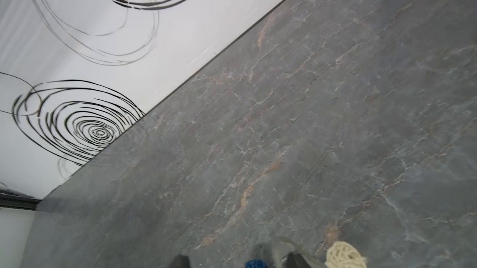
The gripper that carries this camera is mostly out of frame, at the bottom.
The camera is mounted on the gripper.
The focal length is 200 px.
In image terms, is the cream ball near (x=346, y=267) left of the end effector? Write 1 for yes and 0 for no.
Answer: 0
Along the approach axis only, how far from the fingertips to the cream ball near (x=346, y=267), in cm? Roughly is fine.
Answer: 6 centimetres
